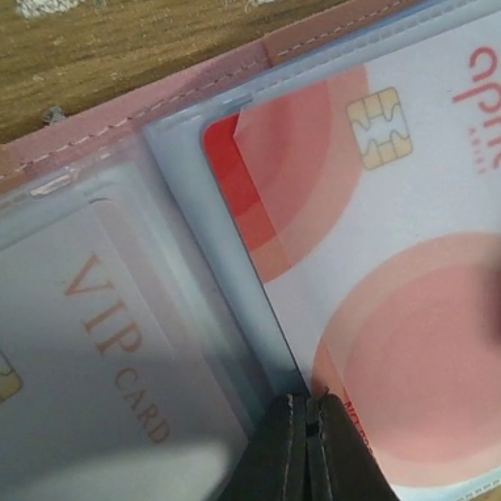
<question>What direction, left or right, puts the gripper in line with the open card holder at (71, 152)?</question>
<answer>left</answer>
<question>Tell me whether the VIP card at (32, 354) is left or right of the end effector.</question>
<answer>left</answer>
